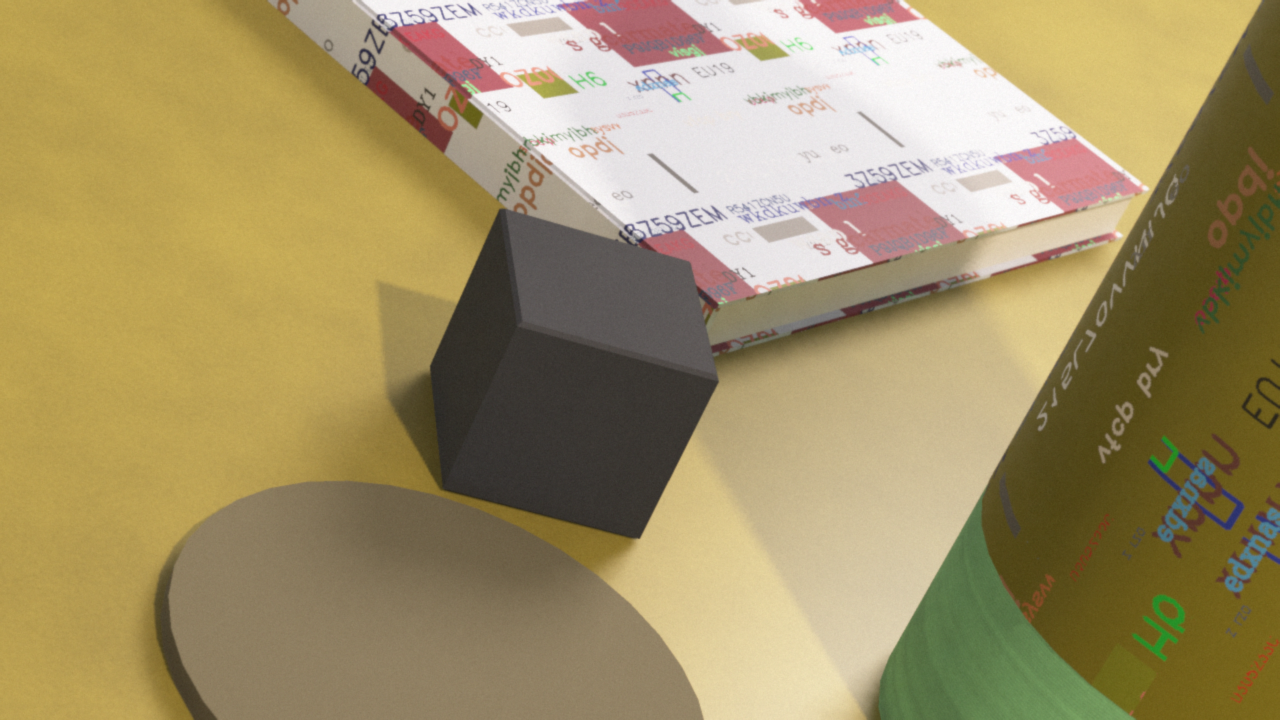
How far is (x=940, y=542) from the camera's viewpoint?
1.884 ft

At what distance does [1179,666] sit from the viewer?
0.469 meters

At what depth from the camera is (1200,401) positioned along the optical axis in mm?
458

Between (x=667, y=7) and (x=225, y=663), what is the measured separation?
0.866 ft

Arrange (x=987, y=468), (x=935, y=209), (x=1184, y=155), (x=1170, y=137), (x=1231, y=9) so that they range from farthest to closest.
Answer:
(x=1231, y=9) > (x=1170, y=137) > (x=935, y=209) > (x=987, y=468) > (x=1184, y=155)

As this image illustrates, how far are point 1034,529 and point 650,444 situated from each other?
0.071 meters

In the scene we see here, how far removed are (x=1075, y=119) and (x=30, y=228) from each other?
307 mm

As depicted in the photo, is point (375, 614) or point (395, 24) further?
point (395, 24)

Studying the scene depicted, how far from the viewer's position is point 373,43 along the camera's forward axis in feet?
2.057

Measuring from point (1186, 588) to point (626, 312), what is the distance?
0.110 metres

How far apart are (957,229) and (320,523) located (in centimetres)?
20.1

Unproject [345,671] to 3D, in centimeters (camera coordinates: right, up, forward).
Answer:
(-4.4, -4.7, 46.9)

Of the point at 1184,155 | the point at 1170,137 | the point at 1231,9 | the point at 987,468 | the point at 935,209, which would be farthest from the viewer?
the point at 1231,9

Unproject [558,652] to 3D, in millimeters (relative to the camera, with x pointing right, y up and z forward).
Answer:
(-13, -46, 494)

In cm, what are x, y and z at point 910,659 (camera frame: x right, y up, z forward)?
(4.5, -4.9, 51.6)

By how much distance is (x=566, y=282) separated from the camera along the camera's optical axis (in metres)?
0.523

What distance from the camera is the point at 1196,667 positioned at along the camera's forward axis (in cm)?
46.8

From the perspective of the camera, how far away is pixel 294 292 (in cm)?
55.7

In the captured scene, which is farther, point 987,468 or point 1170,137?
point 1170,137

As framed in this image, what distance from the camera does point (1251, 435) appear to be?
453mm

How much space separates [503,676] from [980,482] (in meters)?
0.146

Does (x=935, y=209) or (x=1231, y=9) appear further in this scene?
(x=1231, y=9)

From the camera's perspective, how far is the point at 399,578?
1.617ft
